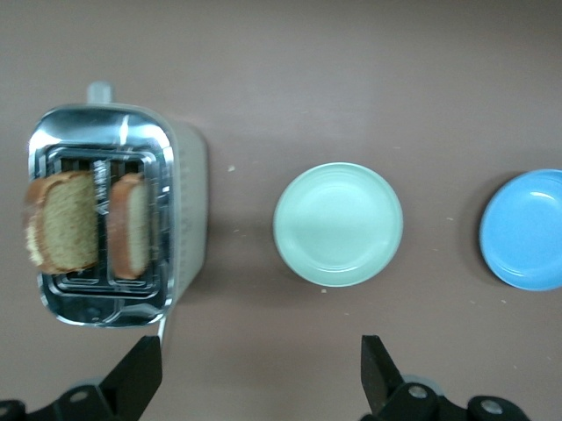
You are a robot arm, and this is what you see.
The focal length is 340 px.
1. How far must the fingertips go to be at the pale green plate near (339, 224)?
about 15.9 in
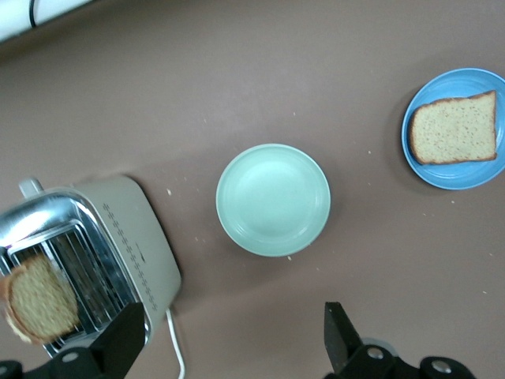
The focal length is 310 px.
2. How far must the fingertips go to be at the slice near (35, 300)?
about 13.8 in
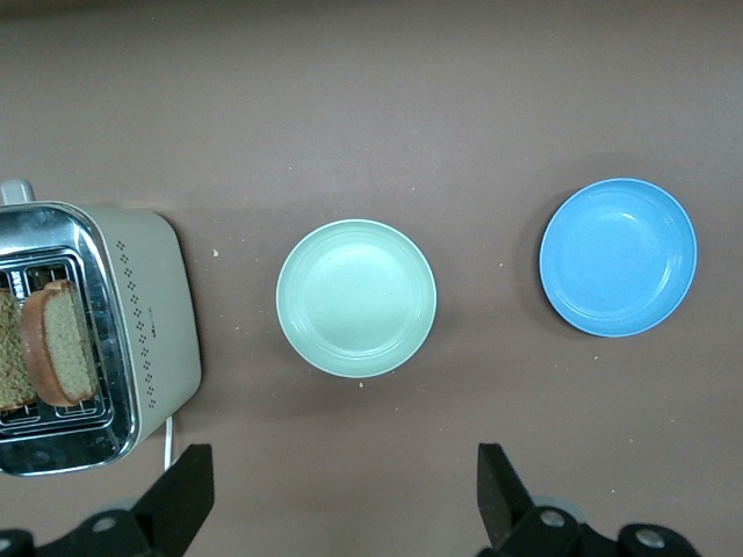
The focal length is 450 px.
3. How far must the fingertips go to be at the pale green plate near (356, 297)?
about 16.4 in
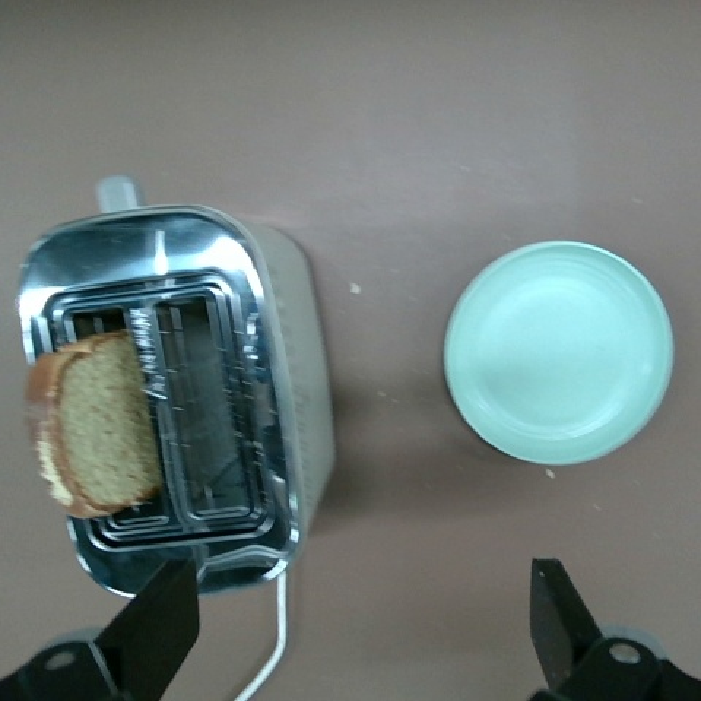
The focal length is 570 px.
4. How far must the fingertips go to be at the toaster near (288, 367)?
about 8.4 in
